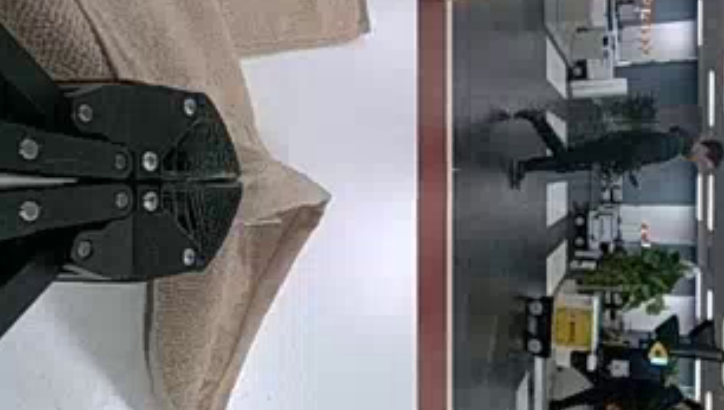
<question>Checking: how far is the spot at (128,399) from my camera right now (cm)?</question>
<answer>28.4 centimetres</answer>
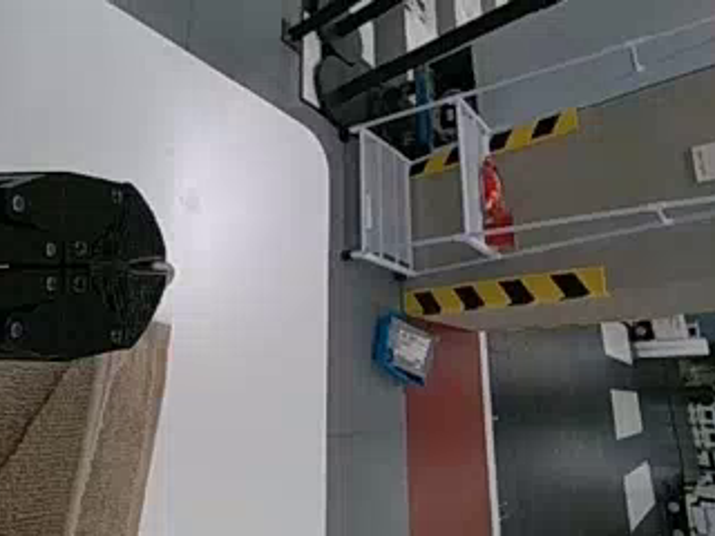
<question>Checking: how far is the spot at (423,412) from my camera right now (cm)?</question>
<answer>220.3 centimetres</answer>
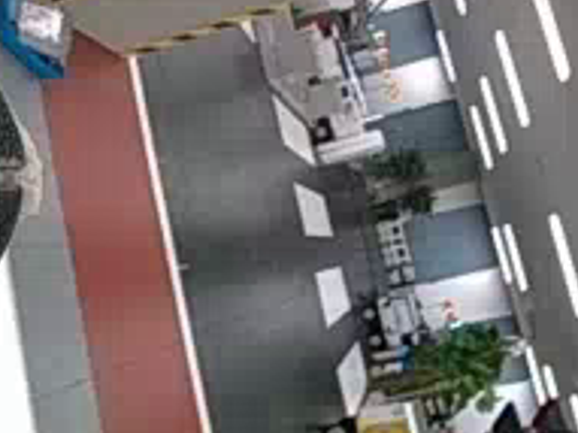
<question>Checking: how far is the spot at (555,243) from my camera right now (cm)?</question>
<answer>838.6 centimetres</answer>
